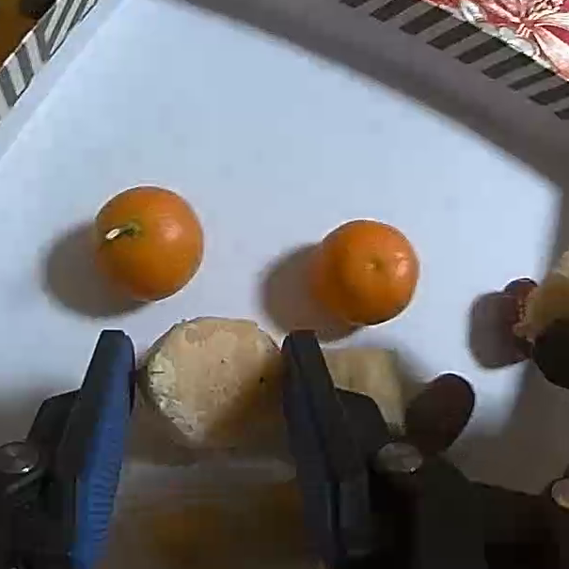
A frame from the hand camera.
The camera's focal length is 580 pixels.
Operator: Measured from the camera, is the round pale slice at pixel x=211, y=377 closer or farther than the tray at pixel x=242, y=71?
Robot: closer
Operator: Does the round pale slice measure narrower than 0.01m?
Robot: no
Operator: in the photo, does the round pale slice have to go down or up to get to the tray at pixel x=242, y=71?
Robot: up
